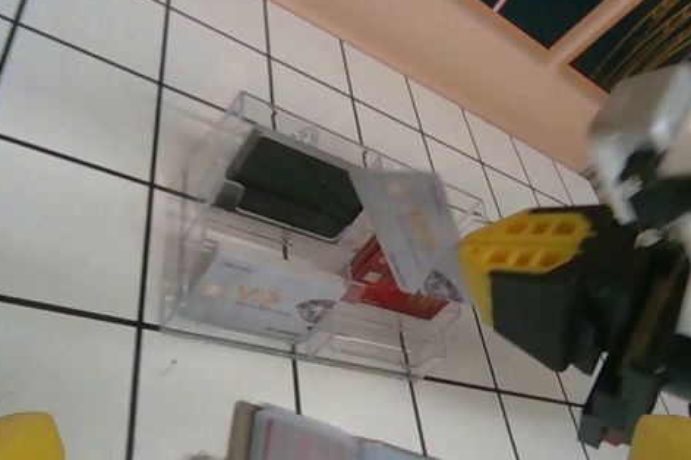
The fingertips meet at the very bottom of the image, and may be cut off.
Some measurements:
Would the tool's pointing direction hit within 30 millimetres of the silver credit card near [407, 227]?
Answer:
no
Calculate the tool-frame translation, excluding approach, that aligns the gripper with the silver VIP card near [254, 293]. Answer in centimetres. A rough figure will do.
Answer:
5 centimetres left, then 11 centimetres down
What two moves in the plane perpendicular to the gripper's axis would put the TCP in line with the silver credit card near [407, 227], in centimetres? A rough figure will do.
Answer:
3 centimetres right, then 6 centimetres down
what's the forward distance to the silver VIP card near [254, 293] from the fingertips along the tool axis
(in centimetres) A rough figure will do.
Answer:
21 centimetres
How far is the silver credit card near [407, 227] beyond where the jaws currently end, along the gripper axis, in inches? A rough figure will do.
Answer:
8 inches
